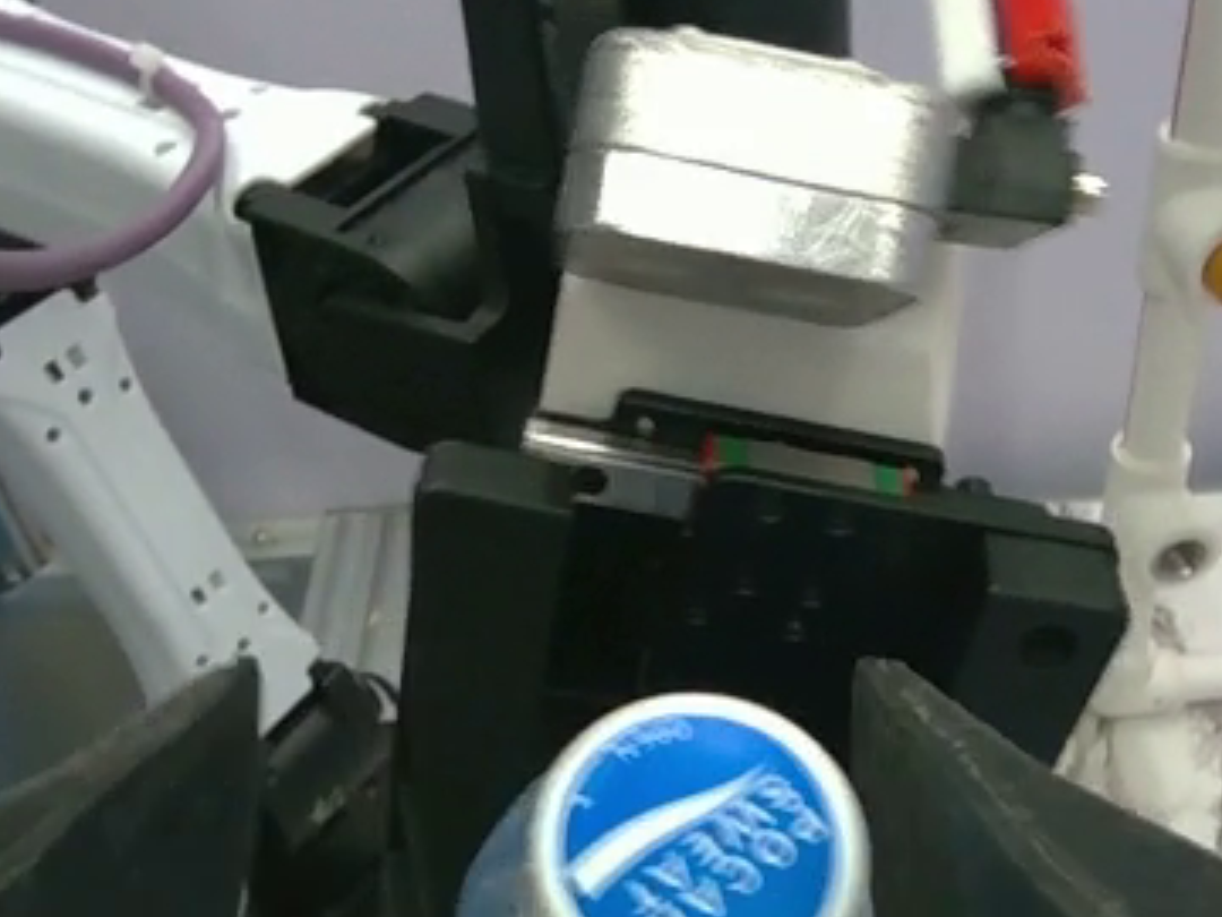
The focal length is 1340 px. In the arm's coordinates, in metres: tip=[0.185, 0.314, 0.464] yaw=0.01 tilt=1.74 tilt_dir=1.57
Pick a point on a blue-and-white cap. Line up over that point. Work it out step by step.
Blue-and-white cap: pixel (697, 840)
Going straight down, the gripper lands: below the picture
Offset right in the picture: about 0.015 m
Offset up in the picture: about -0.029 m (as if seen from straight overhead; perspective puts the point's pixel above the landing spot)
Picture right, in the arm's axes = (cos(yaw), sin(yaw)) = (cos(0.01), sin(0.01)) = (1.000, 0.010)
Picture up, in the arm's axes = (-sin(yaw), cos(yaw)) = (-0.010, 1.000)
Move = offset right * picture right + offset up * picture up = 0.015 * (1.000, 0.010) + (-0.029) * (-0.010, 1.000) = (0.015, -0.029) m
Goal = tip + move = (0.185, 0.314) + (0.015, -0.029) = (0.200, 0.285) m
Distance to move = sqrt(0.015^2 + (-0.029)^2) = 0.033 m
Lined up already (within 0.02 m)? 0.033 >= 0.02, so no
